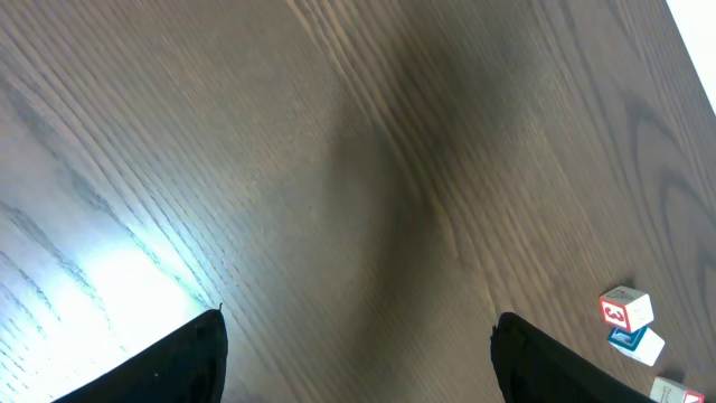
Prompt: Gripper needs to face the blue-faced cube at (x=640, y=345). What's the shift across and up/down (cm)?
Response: right 27.5 / down 21.0

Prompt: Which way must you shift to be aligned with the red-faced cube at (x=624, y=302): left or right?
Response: right

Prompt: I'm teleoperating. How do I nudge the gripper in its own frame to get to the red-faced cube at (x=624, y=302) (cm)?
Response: right 25.9 / down 17.2 / forward 20.4

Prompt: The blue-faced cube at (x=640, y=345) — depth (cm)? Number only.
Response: 35.4

